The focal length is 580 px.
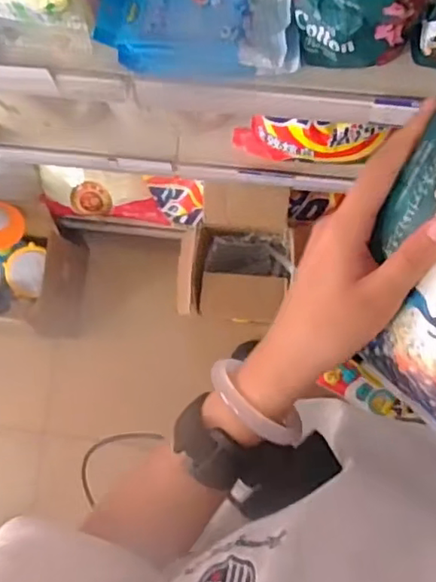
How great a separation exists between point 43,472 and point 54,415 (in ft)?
0.462

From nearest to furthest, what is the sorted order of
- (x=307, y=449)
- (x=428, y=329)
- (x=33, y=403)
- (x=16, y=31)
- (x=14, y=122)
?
(x=428, y=329)
(x=307, y=449)
(x=16, y=31)
(x=14, y=122)
(x=33, y=403)

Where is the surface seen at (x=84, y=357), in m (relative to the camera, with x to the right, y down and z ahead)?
(-0.339, 0.170, 1.497)

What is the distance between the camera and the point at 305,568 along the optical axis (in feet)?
0.836

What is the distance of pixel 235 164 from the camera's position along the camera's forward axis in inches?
36.72

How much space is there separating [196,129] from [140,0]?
288 millimetres

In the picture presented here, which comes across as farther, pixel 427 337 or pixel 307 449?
pixel 307 449

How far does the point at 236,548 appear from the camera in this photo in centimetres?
27.5

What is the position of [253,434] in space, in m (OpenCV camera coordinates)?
(0.020, 0.081, 0.328)

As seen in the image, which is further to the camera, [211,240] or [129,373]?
[129,373]

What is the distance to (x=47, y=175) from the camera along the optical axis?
1.271 m

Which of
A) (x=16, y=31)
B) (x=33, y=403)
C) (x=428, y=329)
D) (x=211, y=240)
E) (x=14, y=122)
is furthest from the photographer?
(x=33, y=403)

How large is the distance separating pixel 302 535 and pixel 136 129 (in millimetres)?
758

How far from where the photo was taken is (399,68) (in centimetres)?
63.6

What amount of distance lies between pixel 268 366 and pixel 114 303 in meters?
1.223

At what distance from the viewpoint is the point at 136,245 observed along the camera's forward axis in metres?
1.488

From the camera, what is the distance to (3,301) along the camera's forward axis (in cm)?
133.5

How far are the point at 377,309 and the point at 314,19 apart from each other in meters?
0.396

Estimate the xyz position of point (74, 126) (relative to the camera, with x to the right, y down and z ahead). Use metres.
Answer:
(-0.220, -0.252, 0.907)

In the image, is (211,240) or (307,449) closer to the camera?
(307,449)

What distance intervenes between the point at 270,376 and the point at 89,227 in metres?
1.094

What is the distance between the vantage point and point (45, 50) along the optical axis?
649 mm

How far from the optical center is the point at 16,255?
4.270ft
